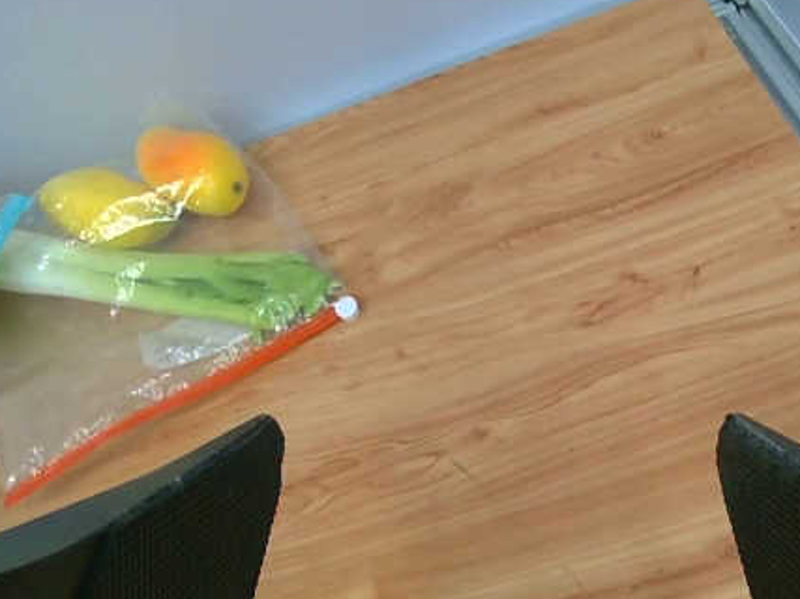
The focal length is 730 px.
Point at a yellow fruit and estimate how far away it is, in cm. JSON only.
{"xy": [103, 206], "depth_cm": 55.8}
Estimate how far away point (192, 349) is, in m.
0.530
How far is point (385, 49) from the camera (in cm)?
61.7
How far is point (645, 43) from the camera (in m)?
0.575
